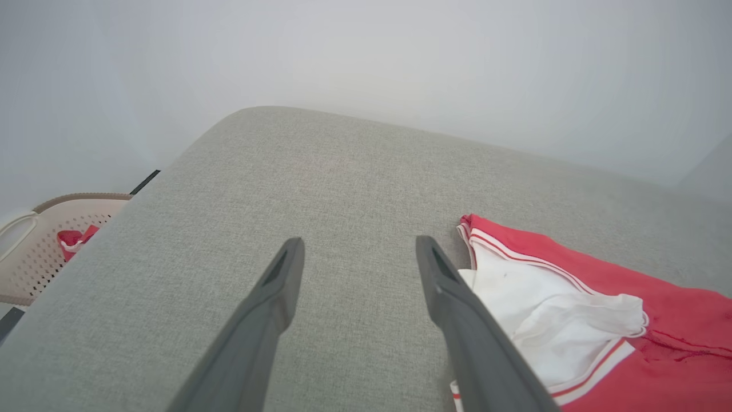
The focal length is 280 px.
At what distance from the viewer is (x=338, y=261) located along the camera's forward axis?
256 millimetres

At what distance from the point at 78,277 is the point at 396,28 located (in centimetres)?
55.5

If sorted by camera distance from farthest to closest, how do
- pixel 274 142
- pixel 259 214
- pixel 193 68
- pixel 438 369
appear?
pixel 193 68, pixel 274 142, pixel 259 214, pixel 438 369

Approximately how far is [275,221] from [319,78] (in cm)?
40.4

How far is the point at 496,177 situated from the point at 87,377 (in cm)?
43.2

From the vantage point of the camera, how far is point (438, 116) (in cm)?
60.7

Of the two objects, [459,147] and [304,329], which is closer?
[304,329]

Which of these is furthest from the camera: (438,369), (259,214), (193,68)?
(193,68)

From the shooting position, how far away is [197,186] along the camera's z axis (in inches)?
12.42

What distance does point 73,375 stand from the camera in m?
0.18

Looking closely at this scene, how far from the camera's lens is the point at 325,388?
19.3 cm

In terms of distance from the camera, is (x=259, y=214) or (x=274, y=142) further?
(x=274, y=142)

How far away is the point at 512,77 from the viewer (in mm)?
537

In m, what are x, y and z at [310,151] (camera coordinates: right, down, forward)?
(-0.071, -0.064, 0.380)

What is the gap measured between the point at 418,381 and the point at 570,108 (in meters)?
0.62

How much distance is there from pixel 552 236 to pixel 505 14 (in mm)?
401

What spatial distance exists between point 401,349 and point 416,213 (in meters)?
0.14

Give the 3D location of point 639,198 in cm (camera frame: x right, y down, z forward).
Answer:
(37.0, 0.0, 35.8)

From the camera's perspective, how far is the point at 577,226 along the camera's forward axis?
30.7cm

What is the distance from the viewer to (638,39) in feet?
1.53

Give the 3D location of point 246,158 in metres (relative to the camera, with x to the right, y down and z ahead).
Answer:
(-0.150, -0.052, 0.361)

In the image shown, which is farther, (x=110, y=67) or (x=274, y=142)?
(x=110, y=67)

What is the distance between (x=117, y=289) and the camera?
222mm
